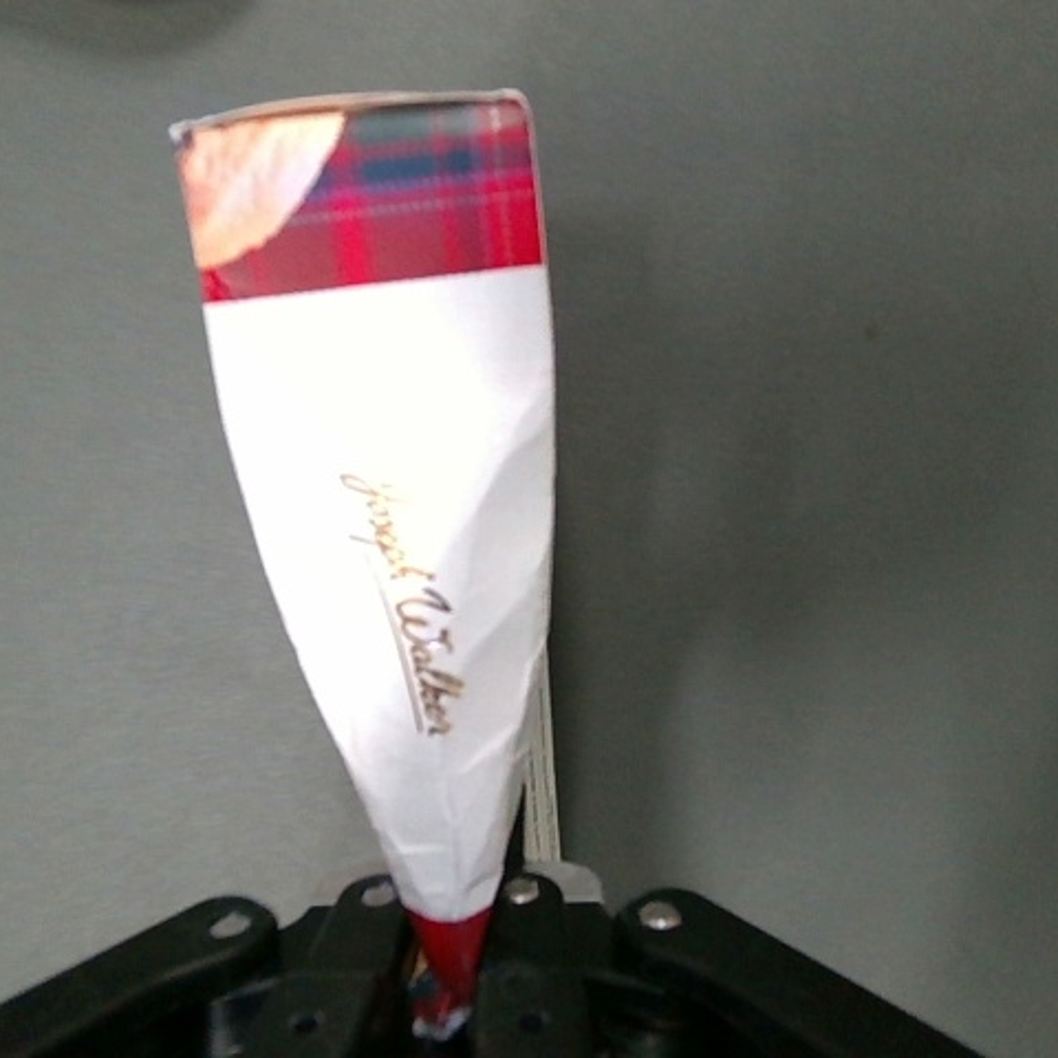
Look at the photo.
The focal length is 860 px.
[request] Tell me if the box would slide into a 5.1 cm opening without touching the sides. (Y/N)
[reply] Y
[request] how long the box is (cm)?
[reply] Around 9.8 cm
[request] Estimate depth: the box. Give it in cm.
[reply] Around 9.6 cm
